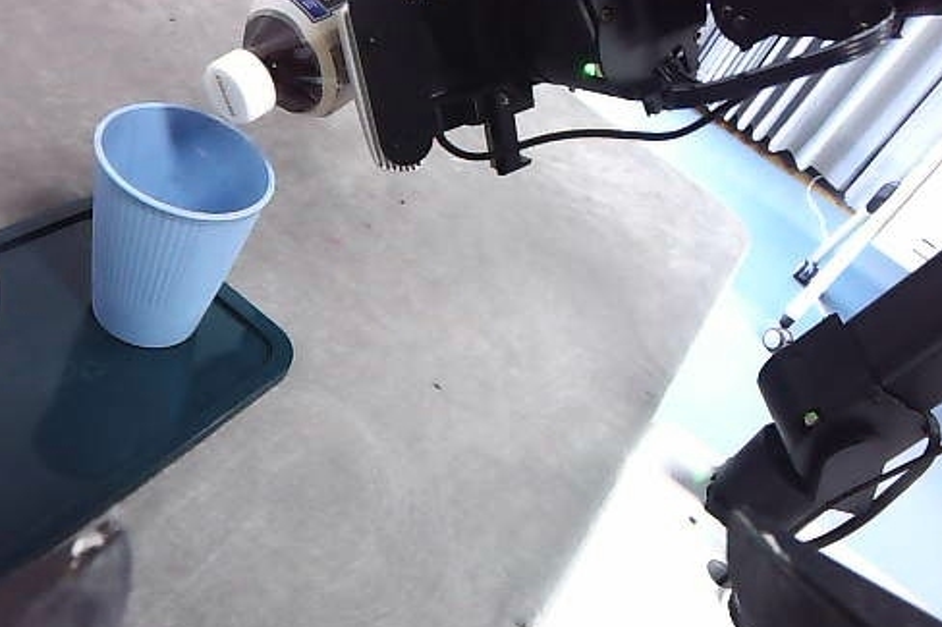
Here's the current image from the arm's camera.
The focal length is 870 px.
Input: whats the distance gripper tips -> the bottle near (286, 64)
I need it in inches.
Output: 13.7 in.
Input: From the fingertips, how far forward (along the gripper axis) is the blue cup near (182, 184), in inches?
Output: 14.2 in.
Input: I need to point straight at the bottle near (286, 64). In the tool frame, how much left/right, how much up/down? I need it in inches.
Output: 2.8 in to the left, 1.7 in up.
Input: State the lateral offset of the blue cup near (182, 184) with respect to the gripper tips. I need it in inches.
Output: 5.3 in to the left.
